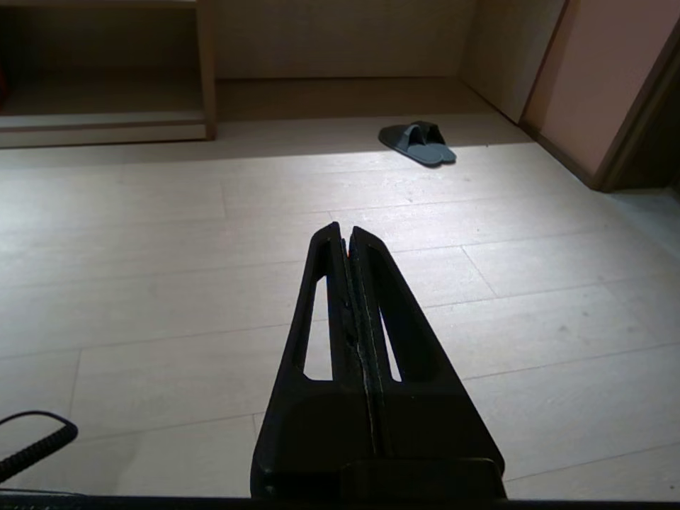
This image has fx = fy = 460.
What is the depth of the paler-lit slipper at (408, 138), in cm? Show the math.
Real size ≈ 23.4 cm
Edges: (385, 127), (442, 156)
Size in pixels = √((442 − 385)² + (156 − 127)²) = 64 px
Distance from the camera = focal length × real size / size in pixels = 460 × 23.4 / 64 = 168.2 cm
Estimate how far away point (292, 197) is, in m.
1.33
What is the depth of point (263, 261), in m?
1.12
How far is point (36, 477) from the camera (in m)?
0.70
